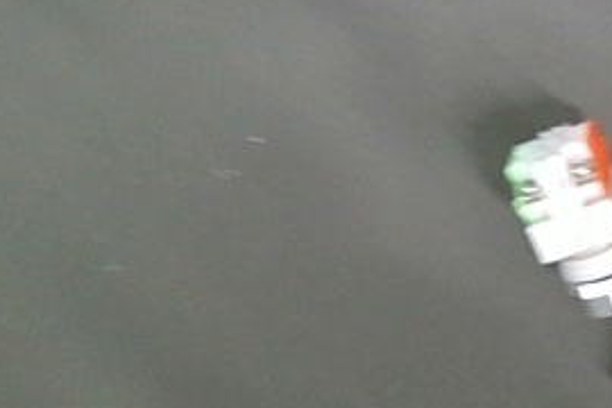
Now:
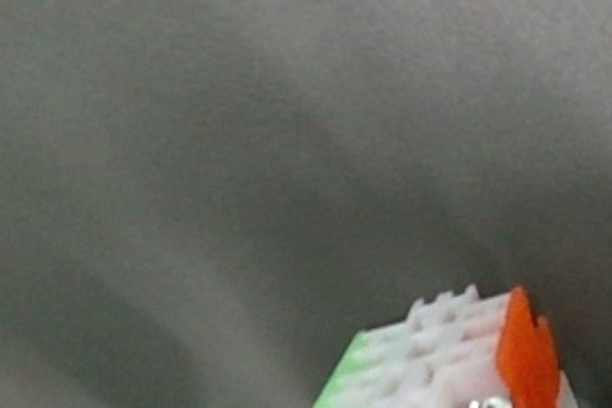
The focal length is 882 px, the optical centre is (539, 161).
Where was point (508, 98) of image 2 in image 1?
[579, 33]
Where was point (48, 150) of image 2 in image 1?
[358, 71]
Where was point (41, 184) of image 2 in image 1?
[354, 88]
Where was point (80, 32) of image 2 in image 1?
[375, 14]
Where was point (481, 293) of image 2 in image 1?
[570, 127]
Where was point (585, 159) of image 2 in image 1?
out of view
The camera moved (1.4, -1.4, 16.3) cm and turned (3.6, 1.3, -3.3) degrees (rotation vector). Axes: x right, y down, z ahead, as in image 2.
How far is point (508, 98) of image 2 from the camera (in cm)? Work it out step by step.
Same point in image 1: (579, 33)
Lens distortion: small
Corrected for the turn = (579, 33) rotated by (-3.6, -1.3, 3.3) degrees = (564, 91)
Parallax in x = 564 - 508 = 56 px
Pixels from centre = 564 - 539 = 25 px
Depth = (focal length * move right - pixels from centre * move ahead) / parallax = (882 * 1.4 - 25 * 16.3) / 56 = (1234.8 - 407.5) / 56 = 827.3 / 56 = 14.8 cm
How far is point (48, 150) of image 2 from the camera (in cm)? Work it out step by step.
Same point in image 1: (358, 71)
Lens distortion: small
Corrected for the turn = (358, 71) rotated by (-3.6, -1.3, 3.3) degrees = (342, 116)
Parallax in x = 342 - 48 = 294 px
Pixels from centre = 342 - 539 = -197 px
Depth = (focal length * move right - pixels from centre * move ahead) / parallax = (882 * 1.4 - (-197) * 16.3) / 294 = (1234.8 - (-3211.1)) / 294 = 4445.9 / 294 = 15.1 cm
